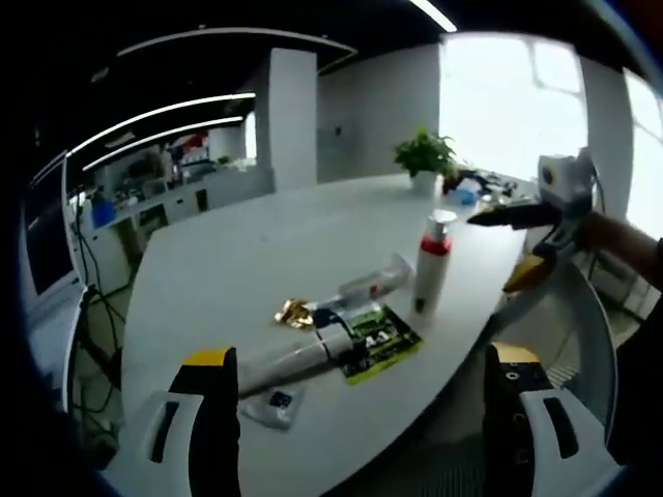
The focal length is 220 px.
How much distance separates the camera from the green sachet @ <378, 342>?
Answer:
11.2 in
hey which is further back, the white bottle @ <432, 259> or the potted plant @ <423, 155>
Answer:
The potted plant
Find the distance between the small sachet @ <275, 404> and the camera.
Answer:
7.8 in
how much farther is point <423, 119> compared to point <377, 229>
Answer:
58.3 in
